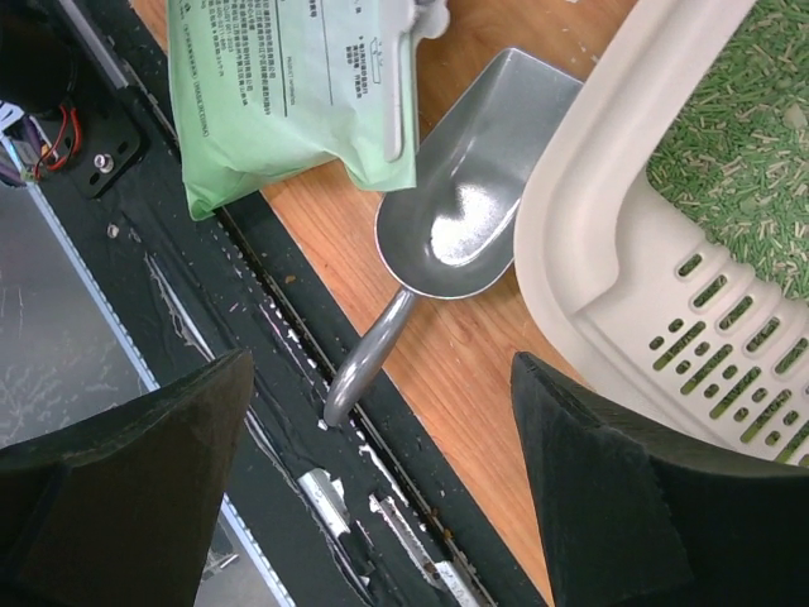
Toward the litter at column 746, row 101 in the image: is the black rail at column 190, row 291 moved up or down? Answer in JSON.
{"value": "up"}
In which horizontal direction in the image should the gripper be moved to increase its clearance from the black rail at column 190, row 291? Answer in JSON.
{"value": "right"}
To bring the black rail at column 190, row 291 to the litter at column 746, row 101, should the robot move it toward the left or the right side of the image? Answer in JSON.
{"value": "right"}
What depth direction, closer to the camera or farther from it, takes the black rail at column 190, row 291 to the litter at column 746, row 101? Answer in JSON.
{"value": "closer"}
